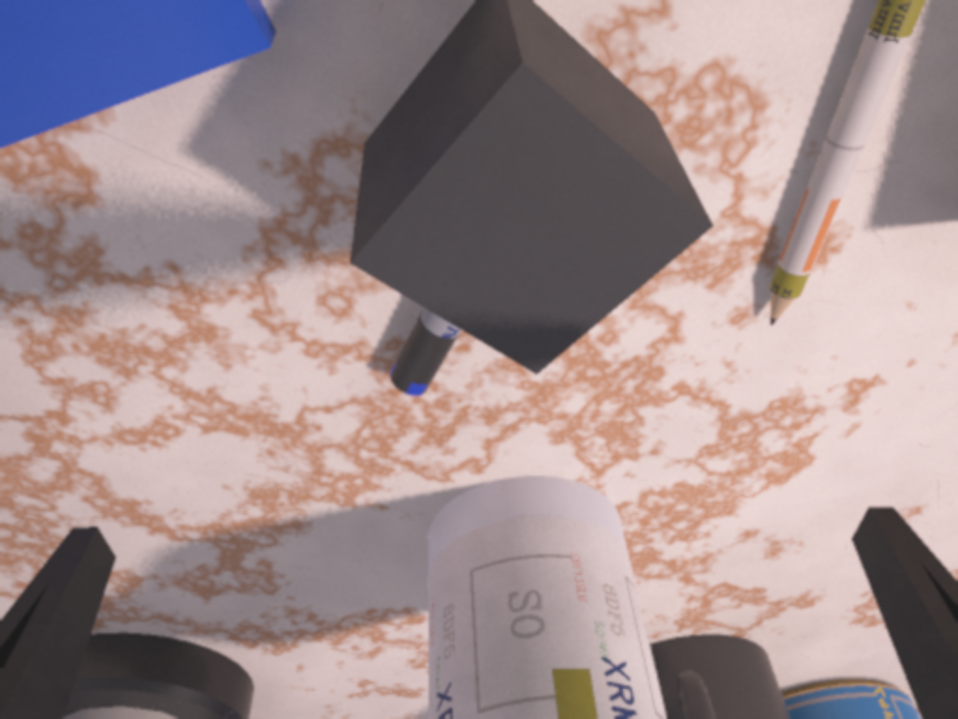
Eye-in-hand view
[request] Figure out whether the pen near x=842, y=146 lies left or right of the hand.
[reply] Right
[request] What is the projected distance from the fingertips to the block near x=521, y=188 along the approach direction? I need it in m. Round it.
[reply] About 0.04 metres
[request] Along the approach vector, what's the offset from the TCP to the battery near x=423, y=354? I need it in m. Round it.
[reply] About 0.07 metres
